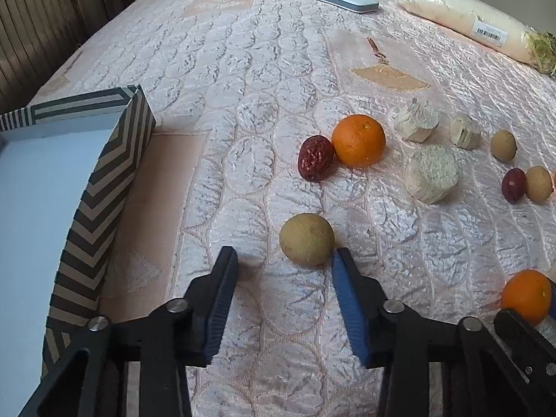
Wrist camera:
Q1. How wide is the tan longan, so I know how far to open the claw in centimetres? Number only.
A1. 2.5

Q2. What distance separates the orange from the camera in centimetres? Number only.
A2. 14.5

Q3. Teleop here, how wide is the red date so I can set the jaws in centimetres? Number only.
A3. 2.1

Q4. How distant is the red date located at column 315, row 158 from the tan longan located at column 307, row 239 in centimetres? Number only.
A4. 5.0

